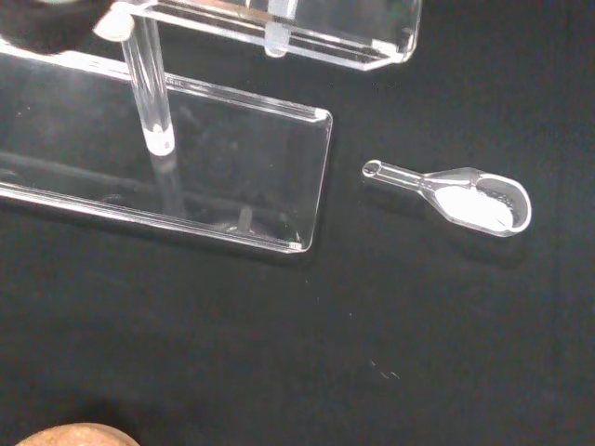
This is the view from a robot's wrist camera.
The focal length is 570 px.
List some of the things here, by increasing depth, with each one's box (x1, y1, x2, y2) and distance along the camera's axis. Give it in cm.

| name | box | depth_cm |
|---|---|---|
| clear acrylic rack | [0, 0, 420, 254] | 34.3 |
| clear plastic scoop | [363, 160, 532, 237] | 35.3 |

